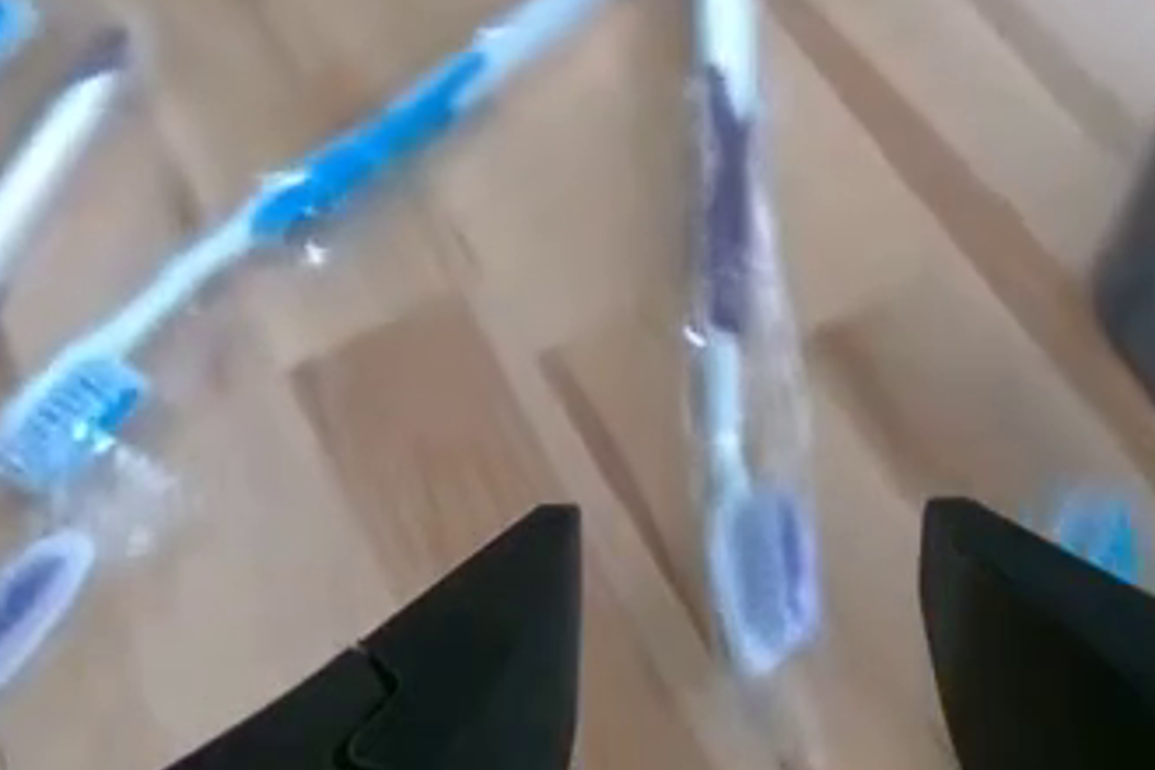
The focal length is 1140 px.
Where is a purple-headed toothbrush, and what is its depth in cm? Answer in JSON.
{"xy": [733, 383], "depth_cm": 21.5}
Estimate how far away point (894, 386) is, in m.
0.220
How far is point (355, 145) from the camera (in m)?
0.233
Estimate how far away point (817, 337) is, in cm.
22.4
